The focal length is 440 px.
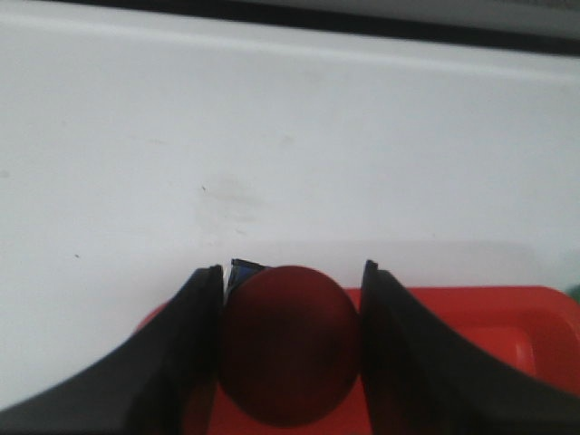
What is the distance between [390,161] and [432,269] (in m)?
0.075

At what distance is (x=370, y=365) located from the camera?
10.9cm

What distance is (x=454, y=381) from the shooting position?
0.226 feet

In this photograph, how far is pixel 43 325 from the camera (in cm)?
23.6

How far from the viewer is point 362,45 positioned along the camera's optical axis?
31.8cm

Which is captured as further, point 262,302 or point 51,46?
point 51,46

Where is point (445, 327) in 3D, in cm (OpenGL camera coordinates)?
(3.0, -2.6, -8.8)

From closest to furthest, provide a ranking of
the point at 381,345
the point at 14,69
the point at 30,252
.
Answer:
the point at 381,345 → the point at 30,252 → the point at 14,69

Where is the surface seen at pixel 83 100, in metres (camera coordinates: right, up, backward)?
(-0.125, 0.059, -0.271)

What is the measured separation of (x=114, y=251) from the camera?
252mm

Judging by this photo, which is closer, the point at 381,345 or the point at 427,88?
the point at 381,345

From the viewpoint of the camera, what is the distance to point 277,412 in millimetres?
104

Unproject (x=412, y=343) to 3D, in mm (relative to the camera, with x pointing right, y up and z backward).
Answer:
(23, -27, -83)

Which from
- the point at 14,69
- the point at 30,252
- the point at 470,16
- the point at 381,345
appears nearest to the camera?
the point at 381,345

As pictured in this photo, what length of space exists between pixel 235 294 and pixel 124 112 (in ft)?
0.647

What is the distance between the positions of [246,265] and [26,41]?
0.224 metres

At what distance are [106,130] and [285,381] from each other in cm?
21.4

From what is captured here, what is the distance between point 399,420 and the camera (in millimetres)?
88

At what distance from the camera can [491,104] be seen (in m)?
0.326

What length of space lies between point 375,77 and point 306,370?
0.250 meters

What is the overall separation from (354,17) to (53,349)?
0.282 meters

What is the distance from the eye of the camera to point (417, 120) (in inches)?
12.26

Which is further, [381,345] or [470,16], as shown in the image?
[470,16]
